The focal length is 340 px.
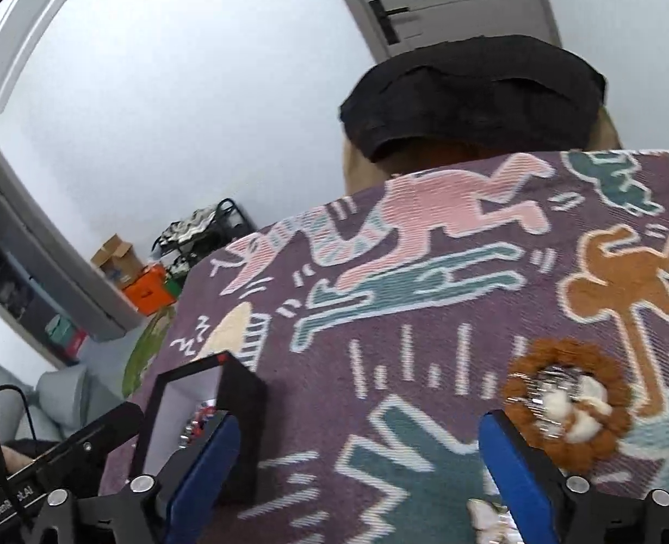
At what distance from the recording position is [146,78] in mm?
1385

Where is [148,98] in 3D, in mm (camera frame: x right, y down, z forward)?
(-1024, -996, 1464)

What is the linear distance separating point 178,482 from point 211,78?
1.797 meters

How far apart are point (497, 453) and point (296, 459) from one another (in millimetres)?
184

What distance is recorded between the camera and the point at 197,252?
1917 millimetres

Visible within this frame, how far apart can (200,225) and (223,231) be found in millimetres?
135

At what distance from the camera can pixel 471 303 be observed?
0.852 feet

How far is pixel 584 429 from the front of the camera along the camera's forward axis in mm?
133

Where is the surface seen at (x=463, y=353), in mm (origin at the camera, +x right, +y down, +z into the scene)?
(96, 59, 230)

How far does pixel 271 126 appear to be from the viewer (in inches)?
62.06

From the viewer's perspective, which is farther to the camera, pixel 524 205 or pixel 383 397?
pixel 524 205

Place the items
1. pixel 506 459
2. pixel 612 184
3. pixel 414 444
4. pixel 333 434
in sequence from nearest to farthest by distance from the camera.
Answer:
1. pixel 506 459
2. pixel 414 444
3. pixel 333 434
4. pixel 612 184

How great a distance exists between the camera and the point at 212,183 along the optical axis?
181.6cm

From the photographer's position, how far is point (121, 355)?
2287 millimetres

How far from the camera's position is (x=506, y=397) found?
0.570 feet

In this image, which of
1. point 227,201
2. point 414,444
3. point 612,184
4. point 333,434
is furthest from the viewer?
point 227,201

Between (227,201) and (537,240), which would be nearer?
(537,240)

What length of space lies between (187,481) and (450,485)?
0.534ft

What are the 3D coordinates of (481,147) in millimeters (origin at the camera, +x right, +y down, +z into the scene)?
(250, -227, 521)

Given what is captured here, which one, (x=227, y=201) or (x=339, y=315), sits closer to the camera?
(x=339, y=315)

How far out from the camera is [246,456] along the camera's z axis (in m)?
0.227

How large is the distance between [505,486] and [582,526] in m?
0.033

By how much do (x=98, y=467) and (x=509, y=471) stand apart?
0.175m
